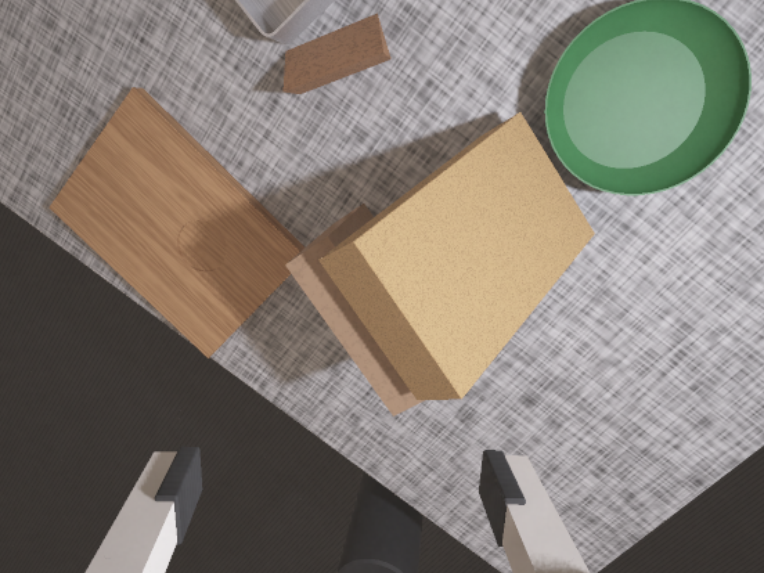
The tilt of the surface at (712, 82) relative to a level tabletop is 45°.
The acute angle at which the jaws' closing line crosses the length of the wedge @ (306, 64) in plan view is 20°.
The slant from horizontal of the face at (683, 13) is 61°.
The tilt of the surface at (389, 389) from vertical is 90°.
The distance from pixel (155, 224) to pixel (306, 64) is 0.206 m.
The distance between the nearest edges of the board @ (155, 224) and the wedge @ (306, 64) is 0.097 m.
